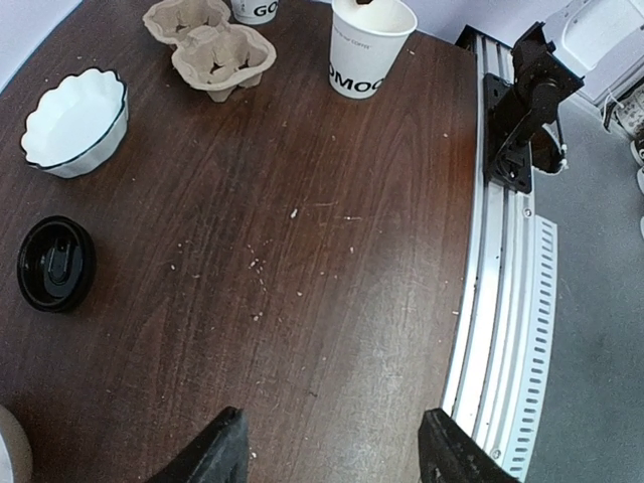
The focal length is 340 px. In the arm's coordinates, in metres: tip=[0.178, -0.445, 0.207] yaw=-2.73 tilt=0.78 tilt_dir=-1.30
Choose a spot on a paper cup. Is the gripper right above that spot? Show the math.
Paper cup: pixel (367, 44)
Where the gripper would land: (302, 388)
Error right in the picture ≈ 0.044 m
Error up in the picture ≈ 0.306 m
Picture right, in the arm's axes = (cos(yaw), sin(yaw)) = (cos(-2.73), sin(-2.73)) = (-0.916, -0.400)
Picture up, in the arm's axes = (-sin(yaw), cos(yaw)) = (0.400, -0.916)
Move = error right × picture right + error up × picture up = 0.044 × (-0.916, -0.400) + 0.306 × (0.400, -0.916) = (0.082, -0.298) m
Goal = tip + move = (0.178, -0.445) + (0.082, -0.298) = (0.260, -0.743) m
Length of the move = √(0.082² + (-0.298)²) = 0.309 m
Lined up (within 0.02 m)? 0.309 ≥ 0.02, so no
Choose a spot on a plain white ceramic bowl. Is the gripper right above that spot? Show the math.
Plain white ceramic bowl: pixel (76, 128)
Where the gripper would land: (302, 388)
Error right in the picture ≈ -0.282 m
Error up in the picture ≈ 0.253 m
Picture right, in the arm's axes = (cos(yaw), sin(yaw)) = (cos(-2.73), sin(-2.73)) = (-0.916, -0.400)
Picture up, in the arm's axes = (-sin(yaw), cos(yaw)) = (0.400, -0.916)
Move = error right × picture right + error up × picture up = -0.282 × (-0.916, -0.400) + 0.253 × (0.400, -0.916) = (0.360, -0.119) m
Goal = tip + move = (0.178, -0.445) + (0.360, -0.119) = (0.538, -0.564) m
Length of the move = √(0.360² + (-0.119)²) = 0.379 m
Lined up (within 0.02 m)? 0.379 ≥ 0.02, so no
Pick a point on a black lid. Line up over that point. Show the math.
Black lid: pixel (56, 257)
Where the gripper would land: (302, 388)
Error right in the picture ≈ -0.244 m
Error up in the picture ≈ 0.096 m
Picture right, in the arm's axes = (cos(yaw), sin(yaw)) = (cos(-2.73), sin(-2.73)) = (-0.916, -0.400)
Picture up, in the arm's axes = (-sin(yaw), cos(yaw)) = (0.400, -0.916)
Move = error right × picture right + error up × picture up = -0.244 × (-0.916, -0.400) + 0.096 × (0.400, -0.916) = (0.262, 0.010) m
Goal = tip + move = (0.178, -0.445) + (0.262, 0.010) = (0.440, -0.435) m
Length of the move = √(0.262² + 0.010²) = 0.262 m
Lined up before the move (within 0.02 m)? 0.262 ≥ 0.02, so no
